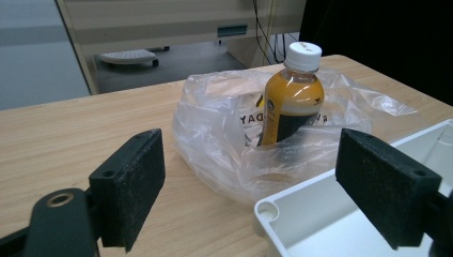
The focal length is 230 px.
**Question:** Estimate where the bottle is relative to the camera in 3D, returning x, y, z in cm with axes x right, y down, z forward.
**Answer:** (6.3, -3.4, 21.2)

